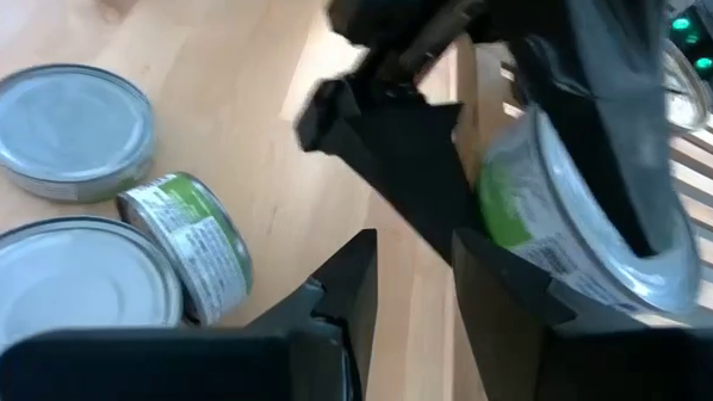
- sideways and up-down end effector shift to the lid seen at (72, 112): Left by 19.5 centimeters; up by 1.6 centimeters
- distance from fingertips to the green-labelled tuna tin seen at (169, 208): 13.2 centimeters
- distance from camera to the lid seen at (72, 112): 23.7 centimeters
